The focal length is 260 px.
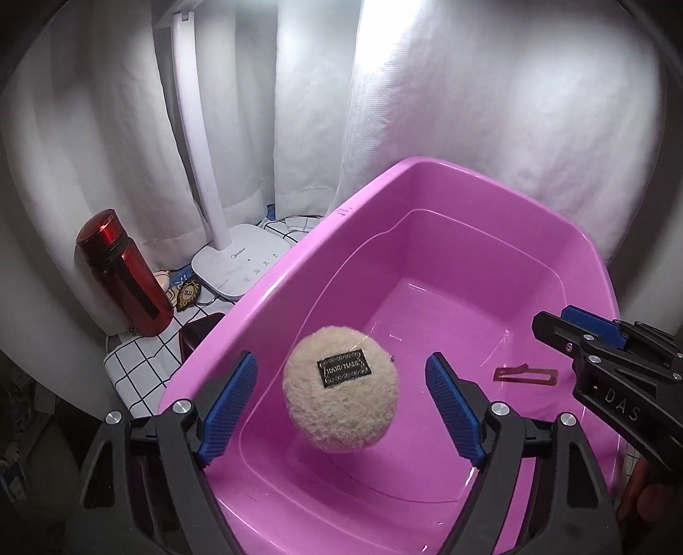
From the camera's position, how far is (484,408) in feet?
0.235

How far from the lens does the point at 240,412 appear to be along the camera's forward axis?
0.092 metres

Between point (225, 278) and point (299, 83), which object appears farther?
point (225, 278)

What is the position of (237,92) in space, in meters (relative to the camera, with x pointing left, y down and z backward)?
(0.154, -0.286, -0.286)

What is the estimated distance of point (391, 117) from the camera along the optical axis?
8.10 inches

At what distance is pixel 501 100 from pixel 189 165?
40.8cm

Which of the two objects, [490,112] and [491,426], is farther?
[490,112]

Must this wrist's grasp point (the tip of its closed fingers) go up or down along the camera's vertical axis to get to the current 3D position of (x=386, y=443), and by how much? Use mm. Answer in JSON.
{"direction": "down", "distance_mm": 133}

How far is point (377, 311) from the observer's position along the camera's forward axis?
13.49 inches

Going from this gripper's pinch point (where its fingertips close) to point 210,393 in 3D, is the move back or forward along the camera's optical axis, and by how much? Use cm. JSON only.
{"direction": "back", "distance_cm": 5.1}

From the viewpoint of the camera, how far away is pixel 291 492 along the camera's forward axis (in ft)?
0.421

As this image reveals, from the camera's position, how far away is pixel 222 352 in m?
0.110

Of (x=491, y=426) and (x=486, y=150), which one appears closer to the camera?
(x=491, y=426)

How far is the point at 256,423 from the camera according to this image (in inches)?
6.10

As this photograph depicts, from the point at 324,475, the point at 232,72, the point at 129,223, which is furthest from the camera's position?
the point at 129,223

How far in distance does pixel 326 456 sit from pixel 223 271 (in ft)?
0.979

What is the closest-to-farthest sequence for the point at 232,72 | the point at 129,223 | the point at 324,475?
1. the point at 324,475
2. the point at 232,72
3. the point at 129,223

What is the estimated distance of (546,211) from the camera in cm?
22.1

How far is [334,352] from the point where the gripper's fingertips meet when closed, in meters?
0.007

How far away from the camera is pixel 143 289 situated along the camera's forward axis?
26.3 cm

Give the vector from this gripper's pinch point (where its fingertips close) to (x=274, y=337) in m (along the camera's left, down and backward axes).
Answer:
(0.040, -0.005, -0.017)

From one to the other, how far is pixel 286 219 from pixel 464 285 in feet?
1.080

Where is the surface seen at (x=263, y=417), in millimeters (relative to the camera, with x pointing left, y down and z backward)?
(56, 93, -163)

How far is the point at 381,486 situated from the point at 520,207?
33.7 centimetres

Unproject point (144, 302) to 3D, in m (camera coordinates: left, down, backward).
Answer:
(0.258, 0.022, -0.270)

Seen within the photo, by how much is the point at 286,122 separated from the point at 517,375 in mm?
456

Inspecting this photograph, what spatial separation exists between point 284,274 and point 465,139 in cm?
27.5
